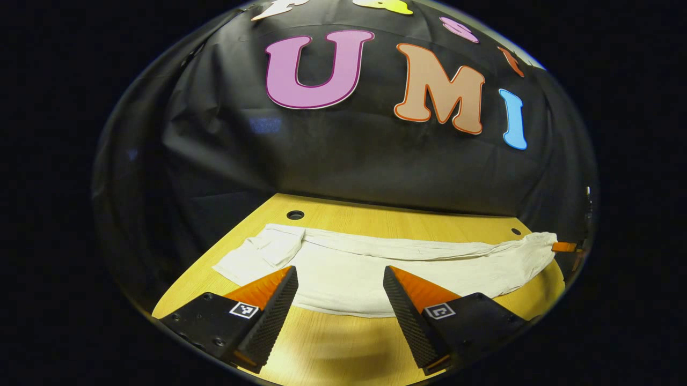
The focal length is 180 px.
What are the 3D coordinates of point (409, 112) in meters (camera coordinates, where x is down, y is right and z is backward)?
(-0.252, 0.175, -0.377)

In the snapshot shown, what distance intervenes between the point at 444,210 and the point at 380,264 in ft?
1.249

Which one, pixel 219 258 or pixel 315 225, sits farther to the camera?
pixel 315 225

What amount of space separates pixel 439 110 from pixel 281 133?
466 mm

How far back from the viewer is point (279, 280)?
0.370ft

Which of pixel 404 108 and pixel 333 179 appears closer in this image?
pixel 404 108

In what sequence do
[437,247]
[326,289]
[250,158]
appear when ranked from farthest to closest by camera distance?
[250,158]
[437,247]
[326,289]

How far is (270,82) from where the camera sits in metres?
0.360

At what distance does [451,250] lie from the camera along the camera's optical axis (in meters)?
0.348

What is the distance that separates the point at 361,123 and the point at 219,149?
19.51 inches

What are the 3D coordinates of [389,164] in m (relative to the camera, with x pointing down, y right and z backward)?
(-0.107, 0.135, -0.481)

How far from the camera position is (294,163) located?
1.733 ft

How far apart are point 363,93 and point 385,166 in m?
0.248

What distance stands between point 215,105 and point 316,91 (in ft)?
1.207

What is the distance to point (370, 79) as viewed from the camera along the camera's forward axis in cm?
33.9

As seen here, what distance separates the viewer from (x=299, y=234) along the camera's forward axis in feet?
1.303

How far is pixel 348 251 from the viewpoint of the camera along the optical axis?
36.5cm

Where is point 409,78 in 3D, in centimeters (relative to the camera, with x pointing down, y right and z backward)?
(-34.7, 17.1, -31.5)

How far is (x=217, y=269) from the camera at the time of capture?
0.258 m

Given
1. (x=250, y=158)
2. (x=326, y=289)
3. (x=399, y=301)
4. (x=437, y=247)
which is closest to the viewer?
(x=399, y=301)

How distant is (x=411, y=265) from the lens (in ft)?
1.065

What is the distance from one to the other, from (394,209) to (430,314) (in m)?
0.539

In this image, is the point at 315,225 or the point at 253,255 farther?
the point at 315,225
